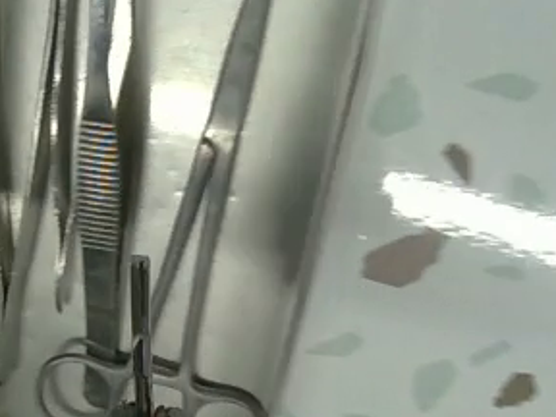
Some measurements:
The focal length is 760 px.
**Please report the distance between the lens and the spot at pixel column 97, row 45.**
17.8 centimeters.

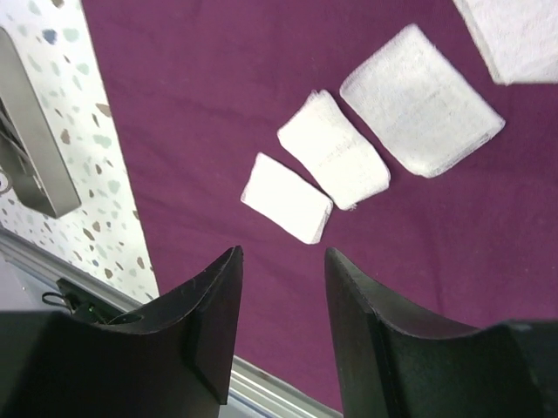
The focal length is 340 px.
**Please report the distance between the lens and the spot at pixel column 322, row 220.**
24.3 centimeters.

